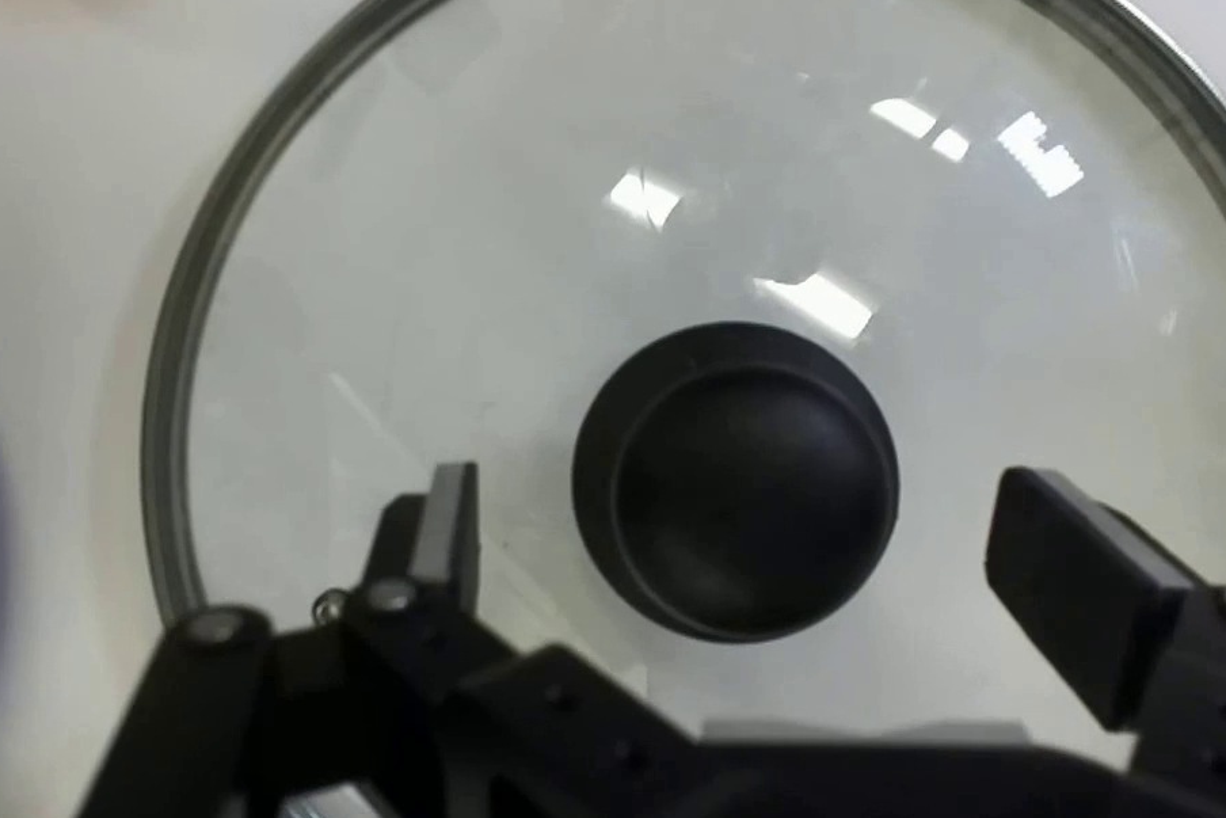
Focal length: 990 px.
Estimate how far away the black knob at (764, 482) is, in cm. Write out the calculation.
True size: about 6.1 cm
Edge pixels: (572, 482), (898, 482)
Size in pixels = 898 - 572 = 326 px
Distance = focal length * true size / size in pixels = 990 * 6.1 / 326 = 18.5 cm
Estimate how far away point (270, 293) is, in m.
0.232
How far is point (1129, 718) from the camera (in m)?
0.128
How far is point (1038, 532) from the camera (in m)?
0.147
